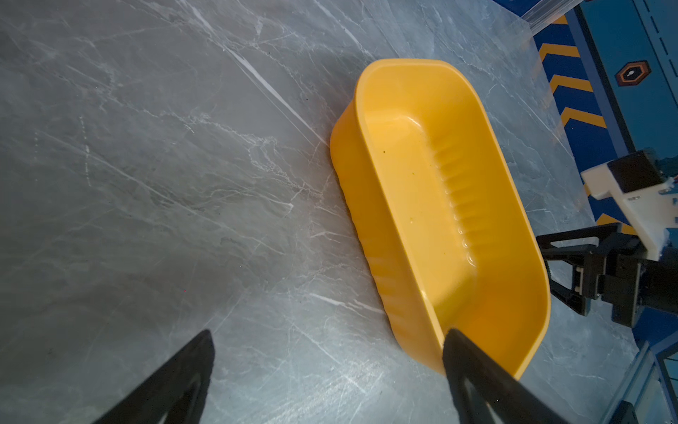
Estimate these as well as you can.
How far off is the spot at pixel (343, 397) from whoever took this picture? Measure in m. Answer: 0.179 m
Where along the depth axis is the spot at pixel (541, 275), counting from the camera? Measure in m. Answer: 0.236 m
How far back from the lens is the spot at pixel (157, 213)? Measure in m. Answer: 0.149 m
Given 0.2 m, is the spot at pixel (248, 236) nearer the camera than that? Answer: Yep
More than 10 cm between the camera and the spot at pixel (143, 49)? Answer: Yep
